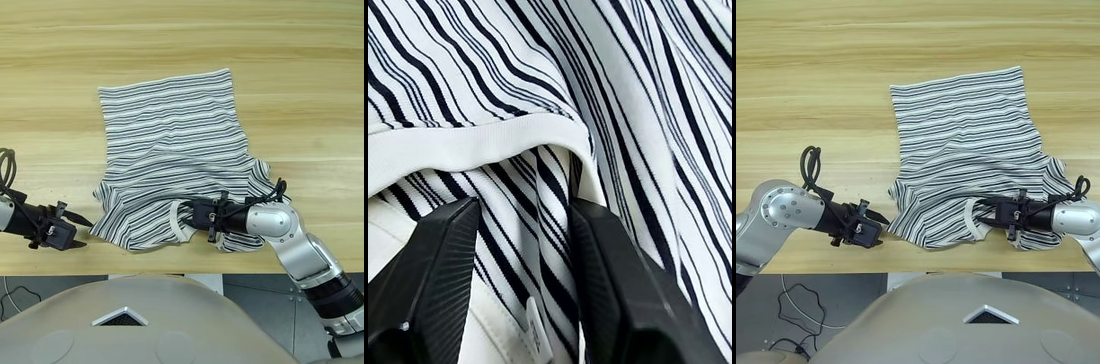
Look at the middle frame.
point [571, 8] camera distance:
12 cm.
point [727, 232] ↔ point [441, 218] distance:
11 cm.
measured distance point [591, 103] to point [390, 253]:
9 cm.
point [646, 83] camera range:
11 cm.
point [727, 232] range from camera:
11 cm.
point [590, 95] depth estimate:
11 cm.
depth at point [390, 253]:
9 cm.
